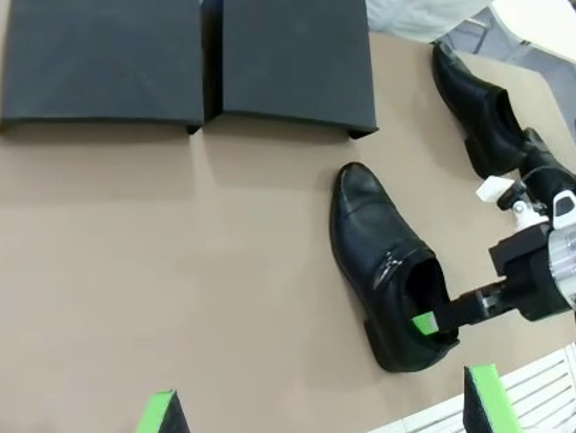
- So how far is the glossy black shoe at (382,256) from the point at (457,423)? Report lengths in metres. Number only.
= 0.403
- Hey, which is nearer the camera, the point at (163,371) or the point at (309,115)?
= point at (163,371)
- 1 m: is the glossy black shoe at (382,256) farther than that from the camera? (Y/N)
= N
